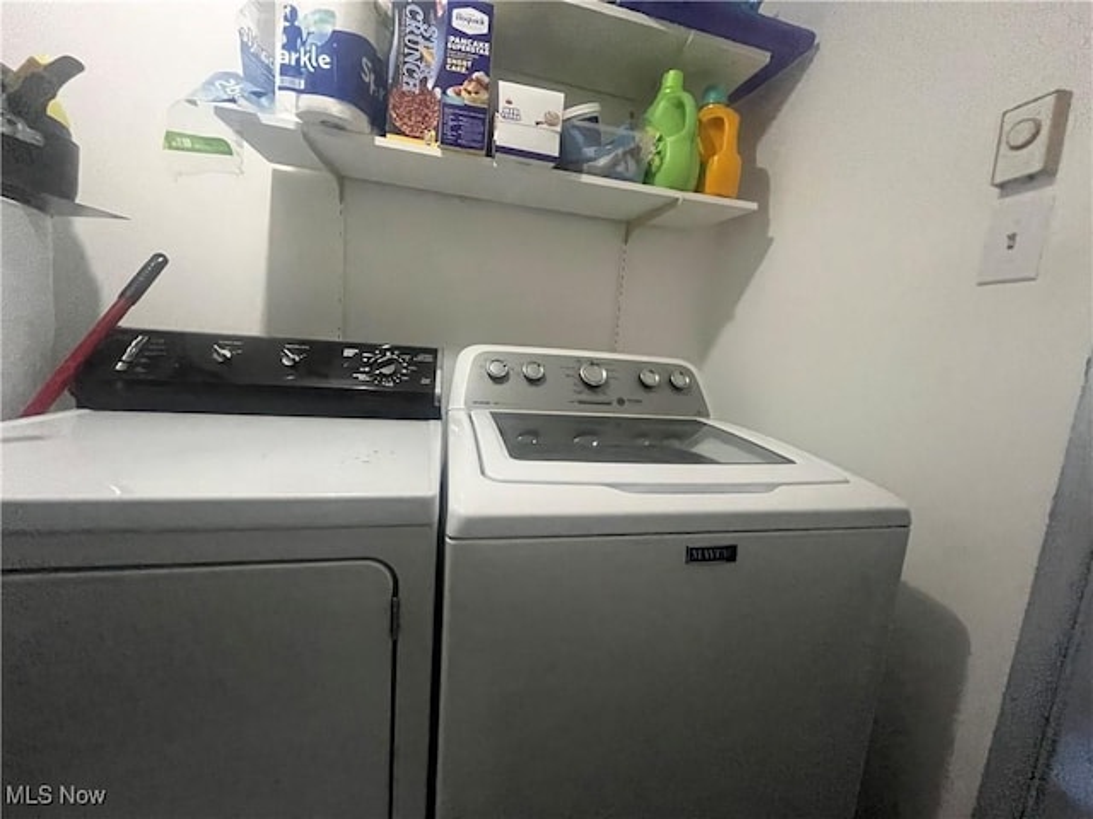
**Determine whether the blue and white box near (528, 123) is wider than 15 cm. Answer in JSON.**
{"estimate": false}

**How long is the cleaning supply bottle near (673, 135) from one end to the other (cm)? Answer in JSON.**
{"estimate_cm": 23.8}

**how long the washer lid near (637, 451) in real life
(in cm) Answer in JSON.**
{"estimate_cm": 56.6}

